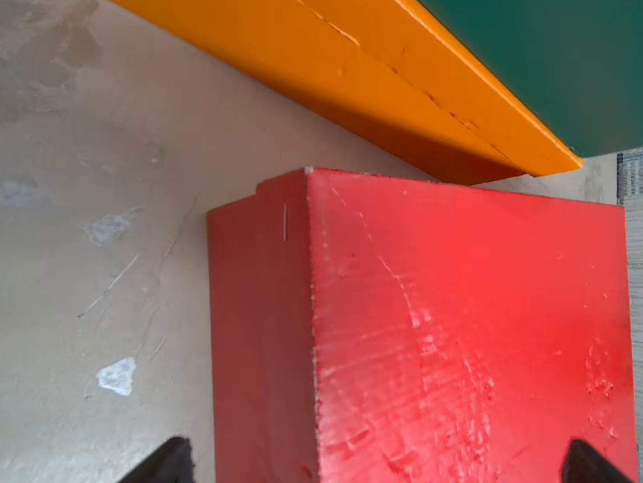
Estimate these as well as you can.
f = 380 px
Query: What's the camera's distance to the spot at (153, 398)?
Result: Around 8.5 in
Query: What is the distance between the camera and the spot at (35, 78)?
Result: Around 7.9 in
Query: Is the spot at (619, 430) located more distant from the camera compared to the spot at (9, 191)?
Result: Yes
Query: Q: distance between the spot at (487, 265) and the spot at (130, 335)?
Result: Around 7.4 in
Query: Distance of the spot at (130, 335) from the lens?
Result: Around 8.3 in
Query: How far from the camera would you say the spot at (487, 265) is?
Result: Around 7.4 in
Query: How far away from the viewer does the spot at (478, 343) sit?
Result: Around 7.1 in
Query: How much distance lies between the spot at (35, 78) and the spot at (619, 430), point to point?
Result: Around 17.0 in
